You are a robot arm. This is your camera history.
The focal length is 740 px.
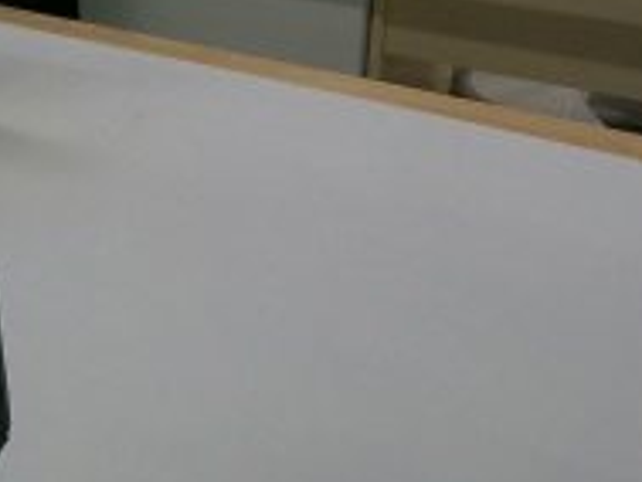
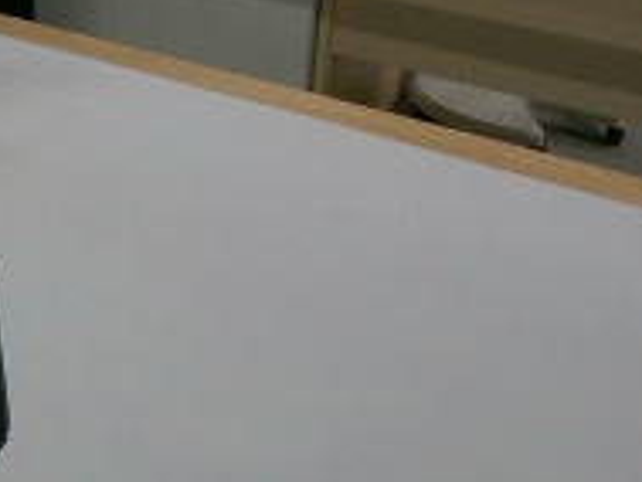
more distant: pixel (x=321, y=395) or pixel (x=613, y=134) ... Pixel (x=613, y=134).
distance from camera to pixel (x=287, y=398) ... 26.2 cm.
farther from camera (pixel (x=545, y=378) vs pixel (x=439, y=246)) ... Pixel (x=439, y=246).
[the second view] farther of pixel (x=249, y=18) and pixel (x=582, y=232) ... Pixel (x=249, y=18).
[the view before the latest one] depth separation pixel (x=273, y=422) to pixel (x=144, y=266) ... 6.7 cm.
